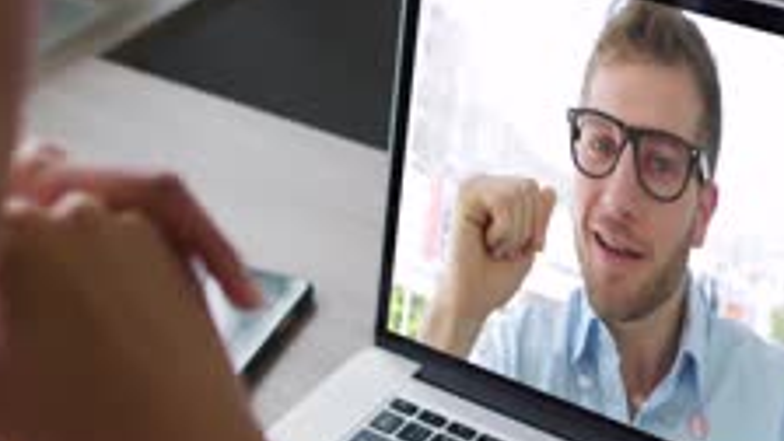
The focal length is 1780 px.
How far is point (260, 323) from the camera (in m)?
1.091
